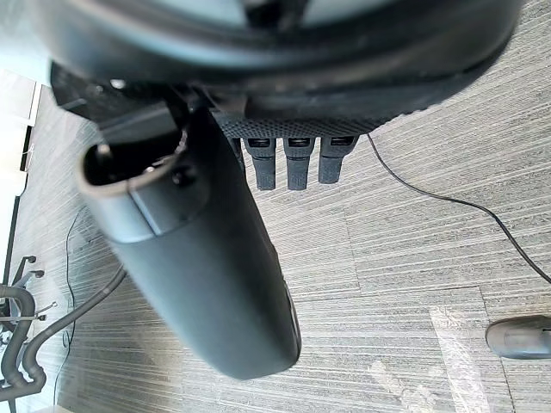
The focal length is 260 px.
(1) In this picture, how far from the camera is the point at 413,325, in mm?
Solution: 577 mm
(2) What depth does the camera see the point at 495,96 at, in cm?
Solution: 55.5 cm
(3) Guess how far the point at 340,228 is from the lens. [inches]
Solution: 28.0 in
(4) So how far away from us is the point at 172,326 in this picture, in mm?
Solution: 60 mm
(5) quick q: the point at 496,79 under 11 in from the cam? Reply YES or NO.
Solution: NO
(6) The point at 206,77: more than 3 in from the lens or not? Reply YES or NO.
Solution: NO
